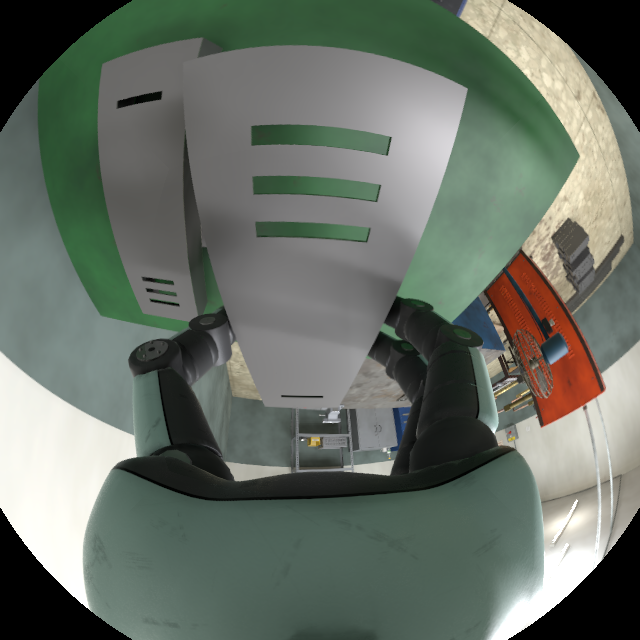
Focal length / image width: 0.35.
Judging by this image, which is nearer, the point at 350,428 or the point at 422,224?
the point at 422,224

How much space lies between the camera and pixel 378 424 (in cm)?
347.9

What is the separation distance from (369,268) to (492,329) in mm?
1684

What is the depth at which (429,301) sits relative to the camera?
30.1 centimetres

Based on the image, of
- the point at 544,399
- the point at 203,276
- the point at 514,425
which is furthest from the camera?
the point at 514,425

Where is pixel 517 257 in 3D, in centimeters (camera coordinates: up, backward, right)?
(50.2, -124.8, 158.6)

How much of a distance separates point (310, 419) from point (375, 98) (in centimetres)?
406.6

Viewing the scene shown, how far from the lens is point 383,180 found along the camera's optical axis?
0.210 ft

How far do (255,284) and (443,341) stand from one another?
89 mm

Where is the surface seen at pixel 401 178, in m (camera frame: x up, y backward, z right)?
(0.049, -0.063, 0.028)

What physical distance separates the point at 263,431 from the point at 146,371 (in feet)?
12.524

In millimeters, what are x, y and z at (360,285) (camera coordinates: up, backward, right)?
(16, -103, 19)

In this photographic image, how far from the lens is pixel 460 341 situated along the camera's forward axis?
8.2 cm

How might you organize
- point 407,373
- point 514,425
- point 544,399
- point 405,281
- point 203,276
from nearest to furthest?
1. point 407,373
2. point 203,276
3. point 405,281
4. point 544,399
5. point 514,425

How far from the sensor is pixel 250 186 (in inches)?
2.54

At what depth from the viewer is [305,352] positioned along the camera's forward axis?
15.0 cm

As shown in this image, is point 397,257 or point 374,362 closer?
point 397,257

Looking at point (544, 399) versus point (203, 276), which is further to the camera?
point (544, 399)

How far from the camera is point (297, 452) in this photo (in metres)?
2.864

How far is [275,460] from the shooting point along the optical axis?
3.061 metres

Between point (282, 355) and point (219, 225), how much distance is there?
0.100 meters

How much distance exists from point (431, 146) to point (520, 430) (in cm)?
499.7

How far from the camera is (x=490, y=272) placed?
0.827 ft
